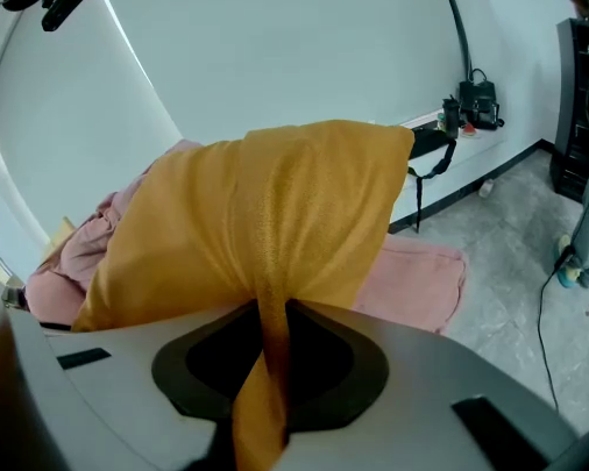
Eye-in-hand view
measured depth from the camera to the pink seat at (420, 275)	22 centimeters.
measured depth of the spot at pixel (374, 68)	56 centimeters.
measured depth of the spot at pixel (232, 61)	48 centimeters.
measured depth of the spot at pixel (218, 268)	11 centimeters.
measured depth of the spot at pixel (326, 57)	52 centimeters.
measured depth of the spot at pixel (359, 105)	67 centimeters.
